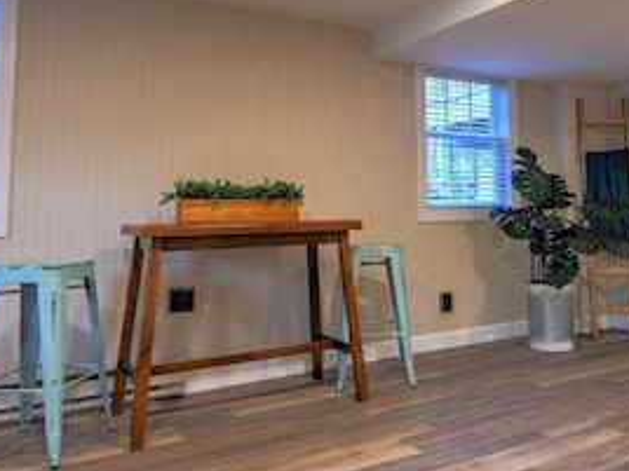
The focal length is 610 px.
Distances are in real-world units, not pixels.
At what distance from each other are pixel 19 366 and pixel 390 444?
163 cm

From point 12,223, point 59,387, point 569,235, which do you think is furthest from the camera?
point 569,235

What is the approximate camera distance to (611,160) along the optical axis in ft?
13.4

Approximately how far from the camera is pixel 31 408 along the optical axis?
125 inches

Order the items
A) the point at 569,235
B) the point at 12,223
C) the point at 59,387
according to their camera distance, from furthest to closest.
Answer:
the point at 569,235
the point at 12,223
the point at 59,387

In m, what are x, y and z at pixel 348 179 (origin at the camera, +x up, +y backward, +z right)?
(0.35, -3.77, 0.24)

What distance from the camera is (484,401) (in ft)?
9.47

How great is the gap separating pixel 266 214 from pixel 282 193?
0.14 m

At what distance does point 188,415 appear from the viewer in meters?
3.06

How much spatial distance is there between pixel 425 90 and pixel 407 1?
2.77ft

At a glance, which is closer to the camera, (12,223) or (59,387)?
(59,387)

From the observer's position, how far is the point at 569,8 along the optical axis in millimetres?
2666

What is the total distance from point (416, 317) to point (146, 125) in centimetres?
195

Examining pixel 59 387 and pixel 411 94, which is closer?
pixel 59 387

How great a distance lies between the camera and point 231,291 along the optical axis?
139 inches

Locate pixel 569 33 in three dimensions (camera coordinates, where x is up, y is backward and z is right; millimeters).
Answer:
(1104, -3058, 1387)

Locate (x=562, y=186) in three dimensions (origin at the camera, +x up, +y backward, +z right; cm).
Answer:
(33, -389, 168)

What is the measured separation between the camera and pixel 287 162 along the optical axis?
3638 millimetres

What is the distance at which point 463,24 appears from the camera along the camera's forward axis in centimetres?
302

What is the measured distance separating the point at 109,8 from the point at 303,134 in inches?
45.6

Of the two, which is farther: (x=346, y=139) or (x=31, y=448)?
(x=346, y=139)

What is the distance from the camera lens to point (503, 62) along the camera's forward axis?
374cm

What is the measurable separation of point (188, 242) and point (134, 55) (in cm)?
117
